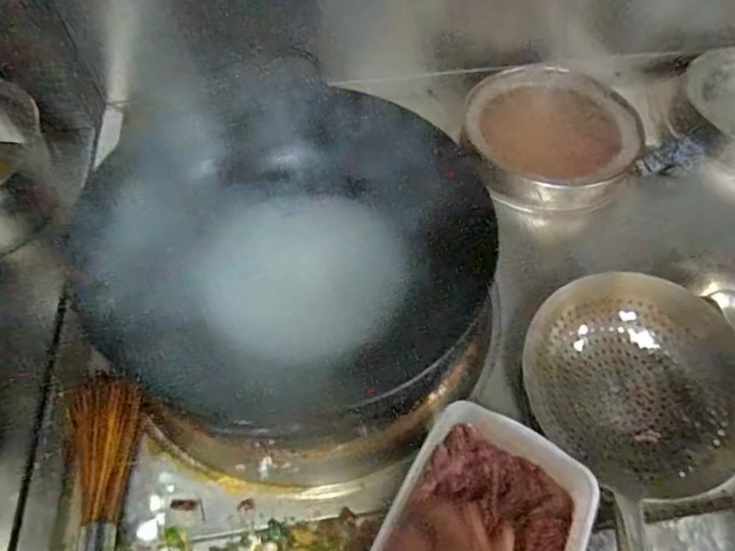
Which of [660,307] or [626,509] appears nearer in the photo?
[626,509]

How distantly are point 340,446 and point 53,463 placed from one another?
0.34 m

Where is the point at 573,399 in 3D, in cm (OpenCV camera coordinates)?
(26.7, 16.0, 70.2)

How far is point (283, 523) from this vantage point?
64.1cm

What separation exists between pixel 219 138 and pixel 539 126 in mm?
568

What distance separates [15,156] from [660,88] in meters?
1.10

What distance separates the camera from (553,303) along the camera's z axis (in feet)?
2.35

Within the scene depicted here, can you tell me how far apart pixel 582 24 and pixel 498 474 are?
0.89m

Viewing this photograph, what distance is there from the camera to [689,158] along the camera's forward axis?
887mm

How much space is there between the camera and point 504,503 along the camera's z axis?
1.907 ft

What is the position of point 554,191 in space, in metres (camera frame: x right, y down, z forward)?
(0.308, -0.139, 0.887)

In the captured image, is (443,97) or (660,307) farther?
(443,97)

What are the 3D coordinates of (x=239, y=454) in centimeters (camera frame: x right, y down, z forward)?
(-14.8, 20.8, 63.4)

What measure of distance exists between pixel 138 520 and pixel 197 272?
0.978 feet

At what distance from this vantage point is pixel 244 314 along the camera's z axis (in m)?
0.66

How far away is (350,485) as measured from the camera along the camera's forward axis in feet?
2.20

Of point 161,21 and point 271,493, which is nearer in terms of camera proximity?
point 271,493

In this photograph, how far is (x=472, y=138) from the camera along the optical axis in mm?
929

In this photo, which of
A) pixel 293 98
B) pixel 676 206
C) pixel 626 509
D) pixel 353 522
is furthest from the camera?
pixel 676 206

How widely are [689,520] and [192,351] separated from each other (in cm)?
59.0

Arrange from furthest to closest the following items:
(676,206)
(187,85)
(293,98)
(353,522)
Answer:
(187,85) > (676,206) > (293,98) > (353,522)

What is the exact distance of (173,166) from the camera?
0.67m

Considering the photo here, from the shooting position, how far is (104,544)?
587mm
